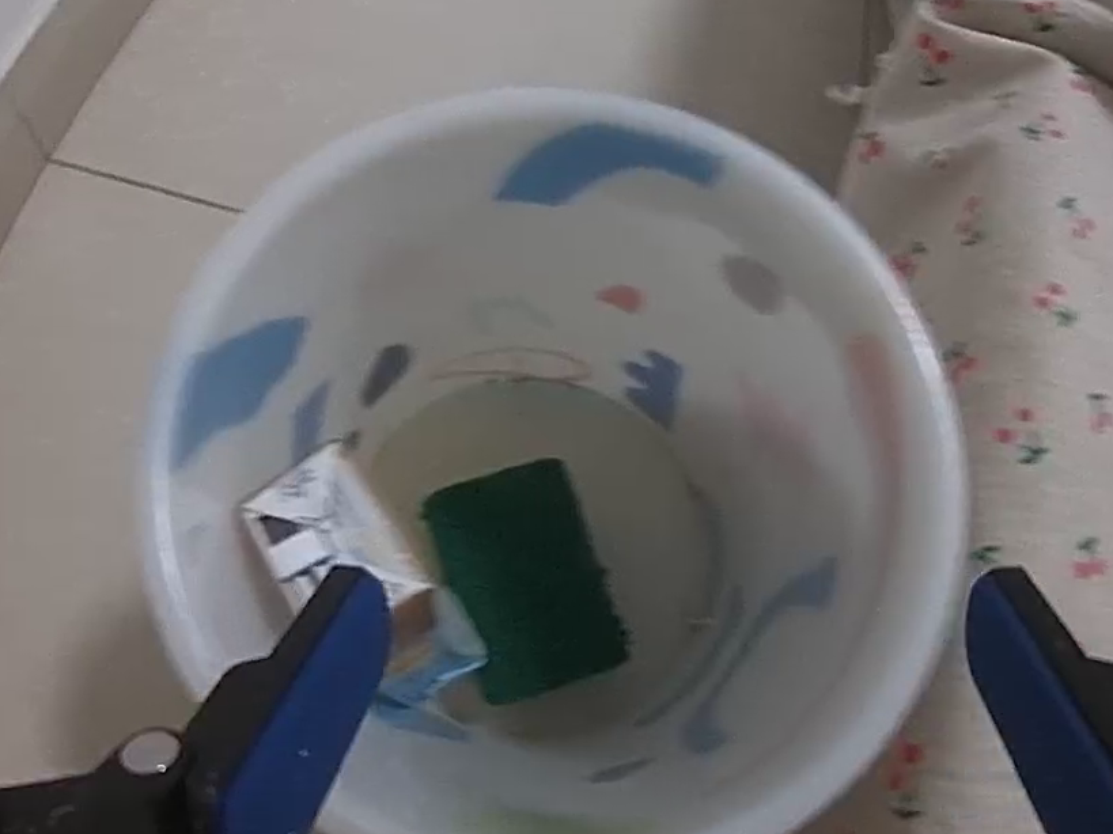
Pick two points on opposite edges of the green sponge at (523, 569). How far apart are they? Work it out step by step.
True size ≈ 8.4 cm
Edge pixels: (491, 474), (562, 685)
Size in the image = √((562 − 491)² + (685 − 474)²) = 223 px
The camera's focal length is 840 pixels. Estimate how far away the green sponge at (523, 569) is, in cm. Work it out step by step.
Distance from the camera = focal length × true size / size in the image = 840 × 8.4 / 223 = 31.6 cm
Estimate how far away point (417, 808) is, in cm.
15.3
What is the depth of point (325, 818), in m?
0.136
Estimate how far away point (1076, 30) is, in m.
0.239
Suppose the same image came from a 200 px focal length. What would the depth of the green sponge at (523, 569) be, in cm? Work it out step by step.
Distance from the camera = focal length × true size / size in the image = 200 × 8.4 / 223 = 7.5 cm
